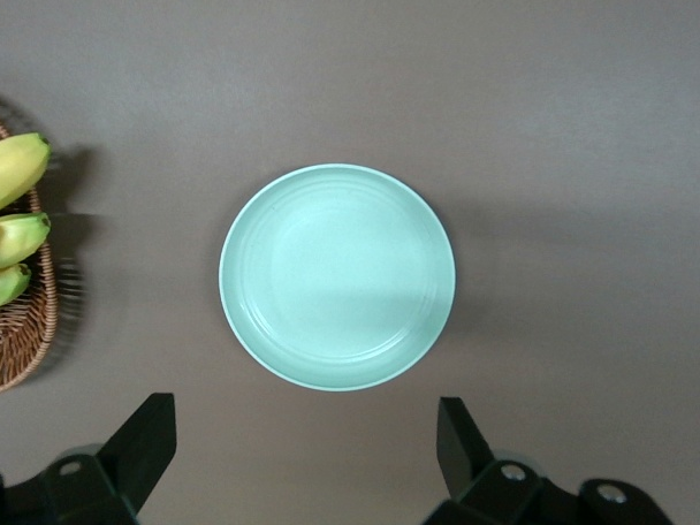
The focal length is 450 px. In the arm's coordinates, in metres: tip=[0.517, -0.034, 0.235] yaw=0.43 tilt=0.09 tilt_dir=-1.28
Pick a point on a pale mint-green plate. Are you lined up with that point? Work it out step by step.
Pale mint-green plate: at (337, 265)
Spot straight below the gripper: (327, 276)
Gap right in the image ≈ 0.009 m
Gap up in the image ≈ 0.010 m
Image right, in the arm's axes = (cos(yaw), sin(yaw)) = (cos(0.43), sin(0.43)) = (0.909, 0.417)
Image up, in the arm's axes = (-sin(yaw), cos(yaw)) = (-0.417, 0.909)
Move = gap right * image right + gap up * image up = 0.009 * (0.909, 0.417) + 0.010 * (-0.417, 0.909) = (0.004, 0.013) m
Goal = tip + move = (0.517, -0.034) + (0.004, 0.013) = (0.521, -0.021) m
Length of the move = sqrt(0.004^2 + 0.013^2) = 0.014 m
Lined up (within 0.02 m)? 0.014 < 0.02, so yes
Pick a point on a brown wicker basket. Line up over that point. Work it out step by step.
Brown wicker basket: at (7, 340)
Spot straight below the gripper: (327, 276)
Gap right in the image ≈ -0.297 m
Gap up in the image ≈ -0.057 m
Image right, in the arm's axes = (cos(yaw), sin(yaw)) = (cos(0.43), sin(0.43)) = (0.909, 0.417)
Image up, in the arm's axes = (-sin(yaw), cos(yaw)) = (-0.417, 0.909)
Move = gap right * image right + gap up * image up = -0.297 * (0.909, 0.417) + (-0.057) * (-0.417, 0.909) = (-0.246, -0.176) m
Goal = tip + move = (0.517, -0.034) + (-0.246, -0.176) = (0.271, -0.210) m
Length of the move = sqrt((-0.246)^2 + (-0.176)^2) = 0.302 m
Lined up to begin with (within 0.02 m)? 0.302 >= 0.02, so no
